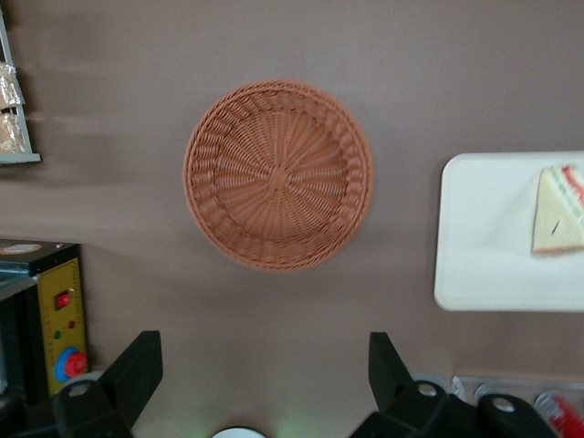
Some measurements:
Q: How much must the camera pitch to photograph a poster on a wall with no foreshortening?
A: approximately 79°
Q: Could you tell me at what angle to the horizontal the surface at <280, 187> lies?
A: approximately 1°
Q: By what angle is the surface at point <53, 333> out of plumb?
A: approximately 0°
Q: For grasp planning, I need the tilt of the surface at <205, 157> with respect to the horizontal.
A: approximately 53°
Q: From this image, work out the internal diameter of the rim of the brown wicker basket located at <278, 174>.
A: approximately 10.8 inches
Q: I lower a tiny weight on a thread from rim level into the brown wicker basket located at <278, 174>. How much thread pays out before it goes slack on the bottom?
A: approximately 1.9 inches
